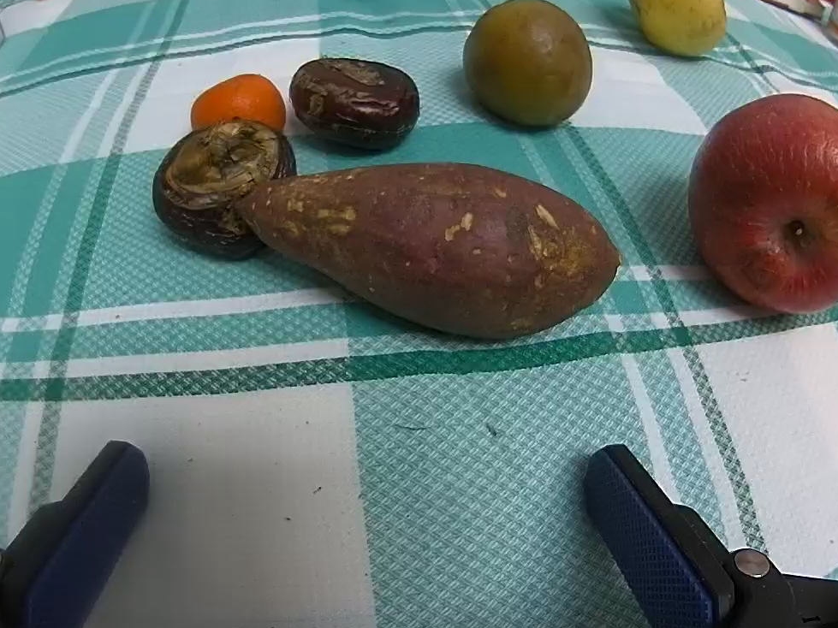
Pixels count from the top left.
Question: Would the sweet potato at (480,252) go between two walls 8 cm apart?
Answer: Yes.

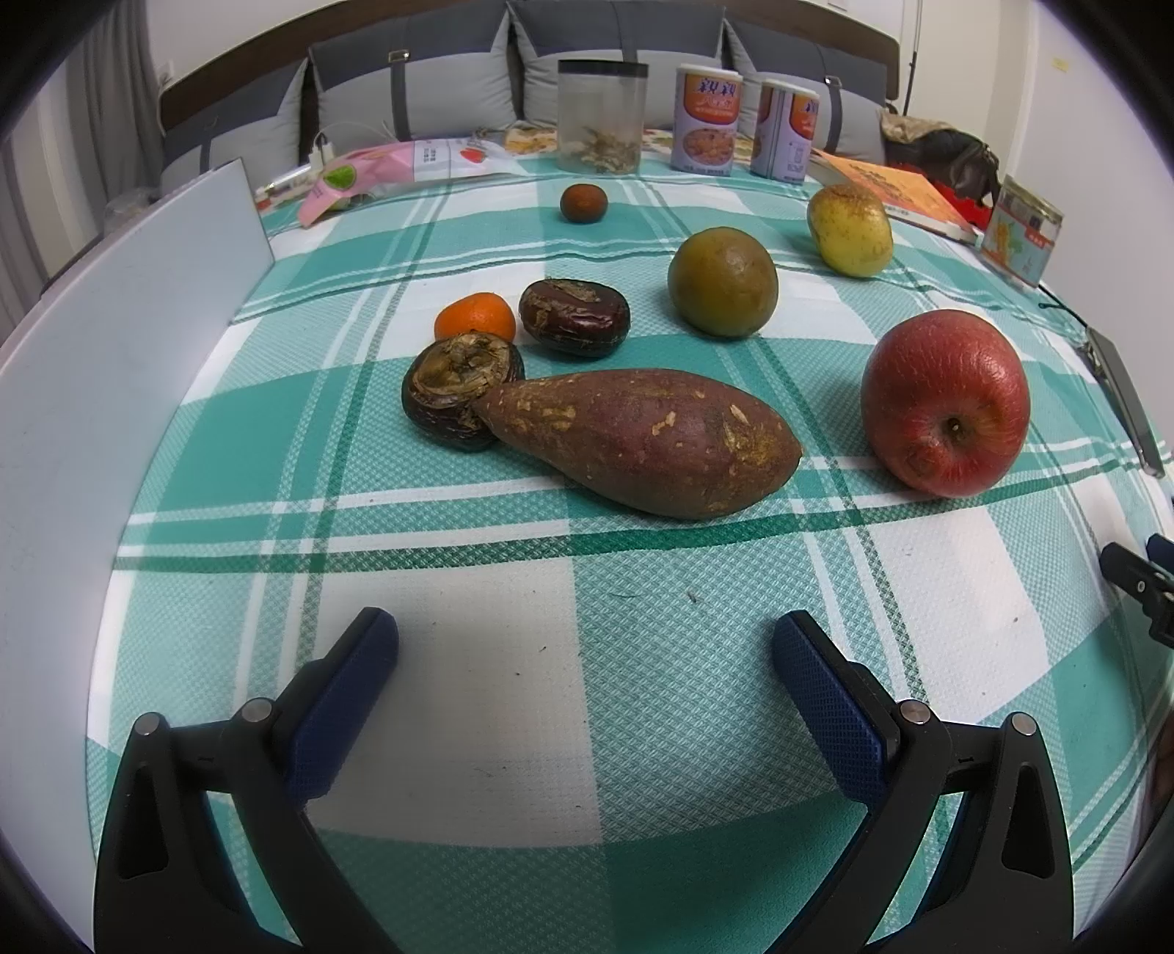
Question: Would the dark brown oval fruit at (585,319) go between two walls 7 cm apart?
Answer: Yes.

